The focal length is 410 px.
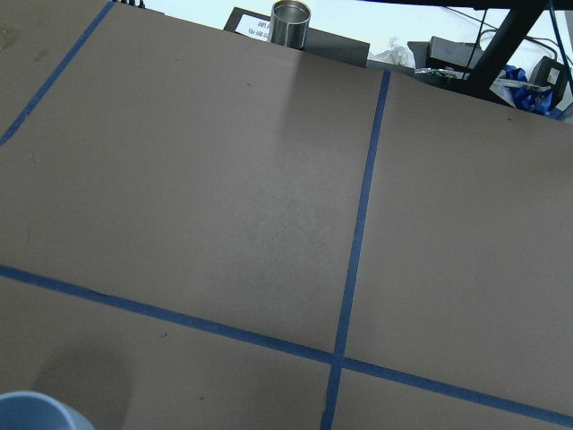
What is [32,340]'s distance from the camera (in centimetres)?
35.5

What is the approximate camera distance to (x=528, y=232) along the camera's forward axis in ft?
1.58

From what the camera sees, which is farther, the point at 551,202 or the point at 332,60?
the point at 332,60

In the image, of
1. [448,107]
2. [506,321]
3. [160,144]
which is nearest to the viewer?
[506,321]

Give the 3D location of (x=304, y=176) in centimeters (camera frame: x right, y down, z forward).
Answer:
(2.0, -4.2, 47.9)

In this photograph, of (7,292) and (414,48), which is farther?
(414,48)

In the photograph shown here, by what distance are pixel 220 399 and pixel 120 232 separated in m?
0.19

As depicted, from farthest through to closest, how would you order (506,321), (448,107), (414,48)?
(414,48) → (448,107) → (506,321)

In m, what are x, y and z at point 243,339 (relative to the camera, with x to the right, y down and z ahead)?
(-0.040, 0.115, 0.381)

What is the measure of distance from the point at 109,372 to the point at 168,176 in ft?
0.67

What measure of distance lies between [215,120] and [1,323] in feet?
0.98

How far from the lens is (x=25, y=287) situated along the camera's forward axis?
14.82 inches

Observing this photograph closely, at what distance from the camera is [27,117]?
468mm

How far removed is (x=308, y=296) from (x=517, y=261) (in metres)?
0.24

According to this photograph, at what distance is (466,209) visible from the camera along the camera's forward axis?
0.49 meters

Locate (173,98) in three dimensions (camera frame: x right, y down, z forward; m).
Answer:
(-0.141, -0.142, 0.510)

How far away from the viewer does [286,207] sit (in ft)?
1.50

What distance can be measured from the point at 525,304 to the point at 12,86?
62.9cm

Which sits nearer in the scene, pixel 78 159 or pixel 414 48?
pixel 78 159

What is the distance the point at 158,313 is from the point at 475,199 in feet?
1.25

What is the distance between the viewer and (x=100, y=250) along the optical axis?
40.4cm

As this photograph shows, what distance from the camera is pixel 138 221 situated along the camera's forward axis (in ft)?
1.39

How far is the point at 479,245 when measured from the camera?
0.47 meters
